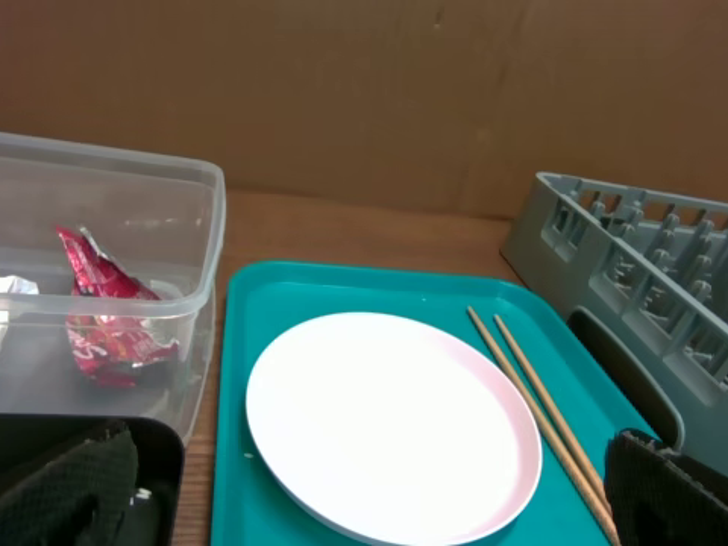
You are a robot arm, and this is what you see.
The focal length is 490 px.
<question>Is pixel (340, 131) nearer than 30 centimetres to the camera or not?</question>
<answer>No.</answer>
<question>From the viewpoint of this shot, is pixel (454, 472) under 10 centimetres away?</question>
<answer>No.</answer>
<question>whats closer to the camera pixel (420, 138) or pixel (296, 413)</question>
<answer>Pixel (296, 413).</answer>
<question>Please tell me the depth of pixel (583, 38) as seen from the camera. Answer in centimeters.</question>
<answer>Approx. 58.0 centimetres.</answer>
